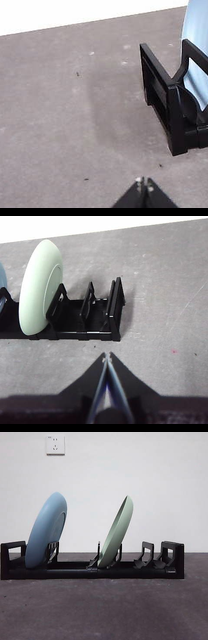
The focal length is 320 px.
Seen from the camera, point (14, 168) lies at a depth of 34 centimeters.
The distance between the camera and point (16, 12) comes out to 73 centimeters.
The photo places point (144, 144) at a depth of 33 centimeters.
